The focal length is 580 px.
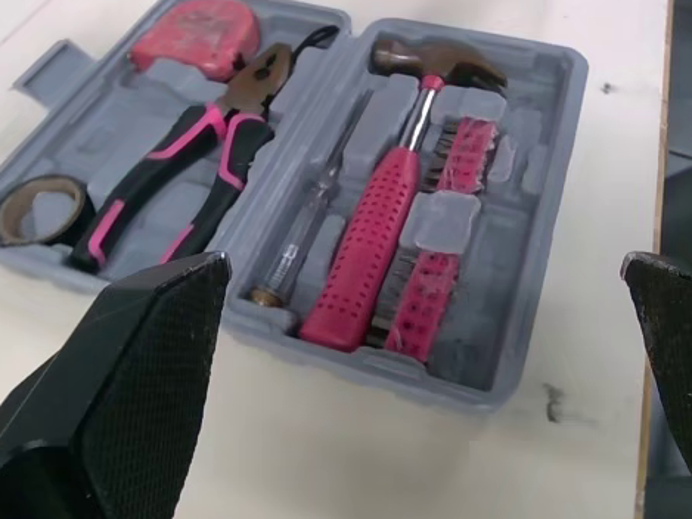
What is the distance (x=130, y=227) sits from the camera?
0.267 metres

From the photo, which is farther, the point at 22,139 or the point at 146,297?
the point at 22,139

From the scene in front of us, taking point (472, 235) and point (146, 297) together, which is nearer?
point (146, 297)

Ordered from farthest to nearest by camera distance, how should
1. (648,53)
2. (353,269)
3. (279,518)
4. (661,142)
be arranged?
1. (648,53)
2. (661,142)
3. (353,269)
4. (279,518)

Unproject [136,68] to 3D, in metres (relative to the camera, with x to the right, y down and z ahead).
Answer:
(-0.117, -0.107, 0.325)

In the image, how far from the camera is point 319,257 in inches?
9.81

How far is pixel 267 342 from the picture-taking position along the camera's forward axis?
0.729 ft

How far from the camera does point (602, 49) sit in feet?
1.065

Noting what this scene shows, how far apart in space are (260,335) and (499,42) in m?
0.199

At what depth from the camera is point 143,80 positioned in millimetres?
317

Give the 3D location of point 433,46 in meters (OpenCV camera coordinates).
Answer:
(0.047, -0.115, 0.306)

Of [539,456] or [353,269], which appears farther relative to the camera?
[353,269]

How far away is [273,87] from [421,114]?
0.260 ft

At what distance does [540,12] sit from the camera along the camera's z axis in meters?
0.348

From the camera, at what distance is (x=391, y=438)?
0.214m

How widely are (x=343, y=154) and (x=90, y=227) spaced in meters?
0.117

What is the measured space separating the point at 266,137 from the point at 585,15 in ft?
0.703

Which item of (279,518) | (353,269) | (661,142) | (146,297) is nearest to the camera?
(146,297)

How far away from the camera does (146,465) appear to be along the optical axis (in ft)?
0.236

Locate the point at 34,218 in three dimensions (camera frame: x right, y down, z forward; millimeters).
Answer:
(-144, -19, 276)

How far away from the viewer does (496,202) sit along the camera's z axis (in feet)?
0.837

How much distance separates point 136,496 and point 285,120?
0.781ft

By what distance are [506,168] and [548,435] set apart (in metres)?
0.116
